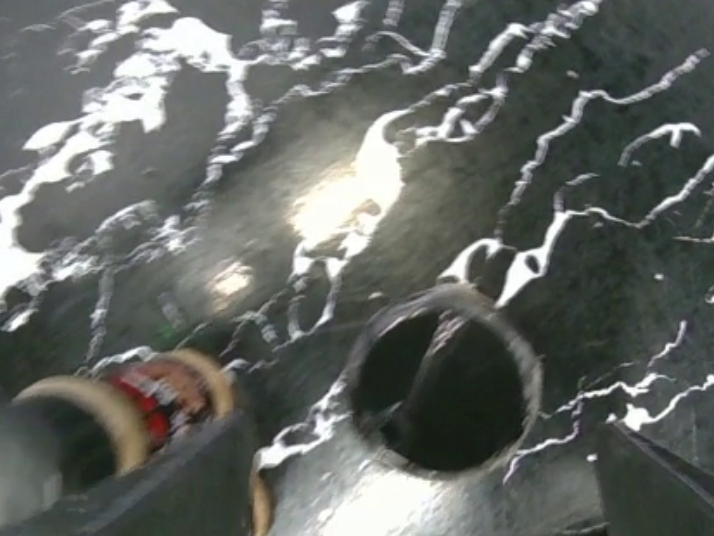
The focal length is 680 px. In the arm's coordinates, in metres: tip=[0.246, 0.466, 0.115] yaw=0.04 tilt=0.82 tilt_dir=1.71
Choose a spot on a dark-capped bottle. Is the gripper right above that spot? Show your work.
Dark-capped bottle: pixel (441, 381)
Where the gripper would land: (418, 438)
Gap right in the image ≈ 0.006 m
Gap up in the image ≈ 0.013 m
Image right, in the arm's axes = (cos(yaw), sin(yaw)) = (cos(0.04), sin(0.04)) = (0.999, 0.040)
Image up, in the arm's axes = (-sin(yaw), cos(yaw)) = (-0.040, 0.999)
Move = gap right * image right + gap up * image up = 0.006 * (0.999, 0.040) + 0.013 * (-0.040, 0.999) = (0.005, 0.013) m
Target = tip + move = (0.246, 0.466) + (0.005, 0.013) = (0.251, 0.479) m
Length of the move = sqrt(0.005^2 + 0.013^2) = 0.014 m
Lined up (within 0.02 m)? 0.014 < 0.02, so yes
